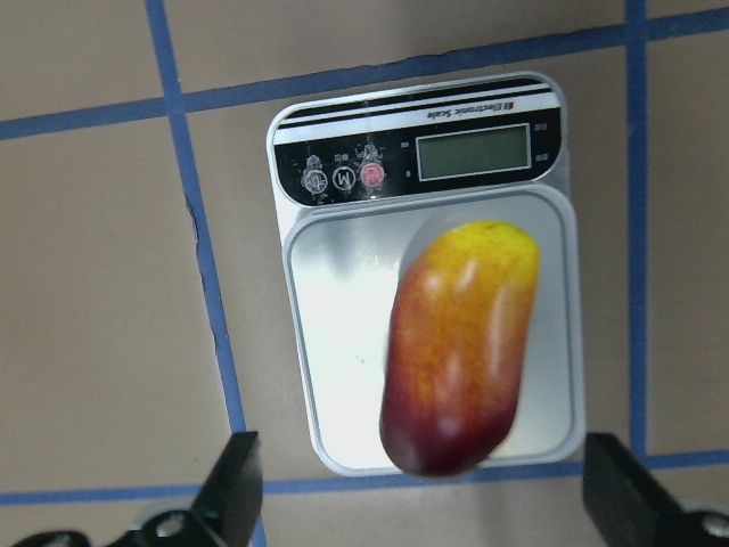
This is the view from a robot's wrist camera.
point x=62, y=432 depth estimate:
36 cm
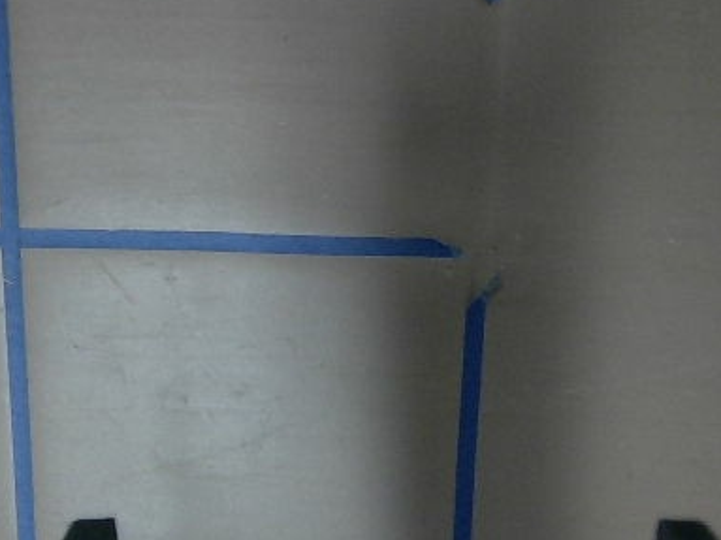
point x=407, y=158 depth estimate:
43 cm
